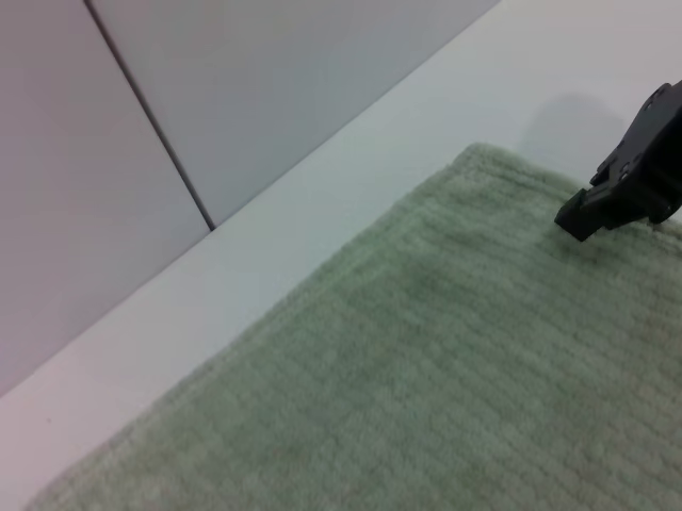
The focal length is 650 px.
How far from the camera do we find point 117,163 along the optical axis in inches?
14.83

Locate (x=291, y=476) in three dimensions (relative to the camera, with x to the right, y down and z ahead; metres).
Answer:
(-0.020, 0.102, 0.305)

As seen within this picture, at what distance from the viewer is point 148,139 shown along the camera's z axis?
0.383 m

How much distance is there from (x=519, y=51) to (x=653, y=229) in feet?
0.676

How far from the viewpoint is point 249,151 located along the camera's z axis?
440mm

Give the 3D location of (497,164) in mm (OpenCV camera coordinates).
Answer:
(103, -59, 410)

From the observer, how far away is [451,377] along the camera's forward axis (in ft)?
1.059

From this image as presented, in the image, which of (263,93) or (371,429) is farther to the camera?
(263,93)

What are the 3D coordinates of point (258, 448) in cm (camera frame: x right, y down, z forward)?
(-3.7, 9.3, 31.8)

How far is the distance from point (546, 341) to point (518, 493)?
7.9 centimetres

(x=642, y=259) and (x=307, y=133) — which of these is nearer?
(x=642, y=259)

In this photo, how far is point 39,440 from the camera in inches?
14.27

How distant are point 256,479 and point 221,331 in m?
0.103

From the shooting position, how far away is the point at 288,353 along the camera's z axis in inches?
13.88

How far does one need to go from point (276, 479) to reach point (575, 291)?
180 millimetres

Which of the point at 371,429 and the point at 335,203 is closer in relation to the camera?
the point at 371,429

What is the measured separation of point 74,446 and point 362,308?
17.3cm

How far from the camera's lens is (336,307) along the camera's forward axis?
14.47 inches

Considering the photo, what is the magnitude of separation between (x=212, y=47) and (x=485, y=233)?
193 millimetres

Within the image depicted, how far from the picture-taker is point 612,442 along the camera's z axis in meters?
0.287

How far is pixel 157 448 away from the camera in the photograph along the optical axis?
1.084 feet
